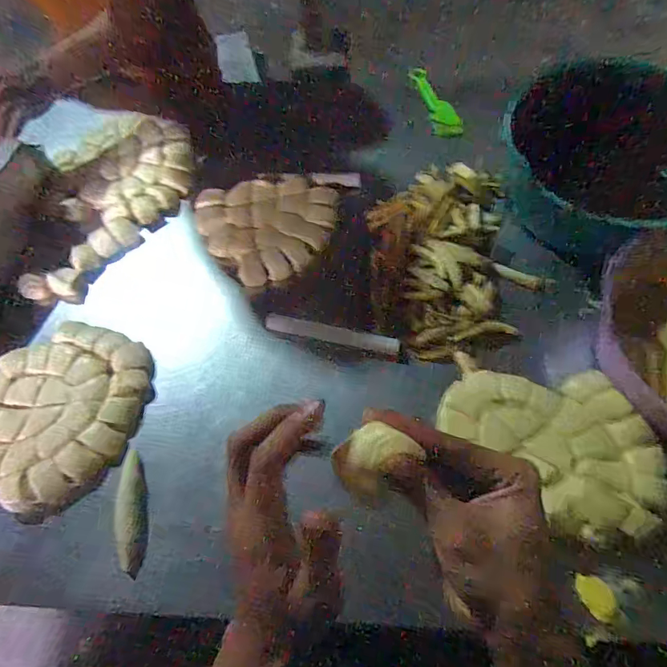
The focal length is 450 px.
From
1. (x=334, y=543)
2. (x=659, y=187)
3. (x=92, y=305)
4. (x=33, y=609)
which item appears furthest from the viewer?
(x=92, y=305)

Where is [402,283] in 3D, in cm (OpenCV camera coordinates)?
(9.9, -7.2, 65.3)

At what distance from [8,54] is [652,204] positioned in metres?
0.946

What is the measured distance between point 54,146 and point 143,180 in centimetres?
15.7

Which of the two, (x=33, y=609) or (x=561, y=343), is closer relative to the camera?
(x=33, y=609)

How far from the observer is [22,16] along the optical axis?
690mm

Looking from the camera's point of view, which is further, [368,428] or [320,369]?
[320,369]

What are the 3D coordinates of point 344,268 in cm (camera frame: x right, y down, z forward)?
(1.6, -9.8, 68.1)

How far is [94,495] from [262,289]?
0.343m

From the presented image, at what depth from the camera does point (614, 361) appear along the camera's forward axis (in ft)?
1.947

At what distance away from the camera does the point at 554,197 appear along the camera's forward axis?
0.687 metres

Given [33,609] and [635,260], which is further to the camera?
[635,260]

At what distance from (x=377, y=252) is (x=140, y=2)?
0.600 meters

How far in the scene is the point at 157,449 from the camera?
576mm

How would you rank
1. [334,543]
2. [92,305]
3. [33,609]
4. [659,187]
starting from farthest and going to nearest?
[92,305]
[659,187]
[33,609]
[334,543]

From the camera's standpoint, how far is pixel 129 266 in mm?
721

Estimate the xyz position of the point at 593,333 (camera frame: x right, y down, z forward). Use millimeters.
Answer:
(353, -1, 614)

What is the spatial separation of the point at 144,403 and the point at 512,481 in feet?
1.620

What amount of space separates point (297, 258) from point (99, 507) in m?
0.423

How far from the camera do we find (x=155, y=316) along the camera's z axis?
0.725 meters

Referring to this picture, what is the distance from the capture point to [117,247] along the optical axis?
72.1 centimetres

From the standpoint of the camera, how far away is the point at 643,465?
511mm

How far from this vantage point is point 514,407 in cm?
55.8
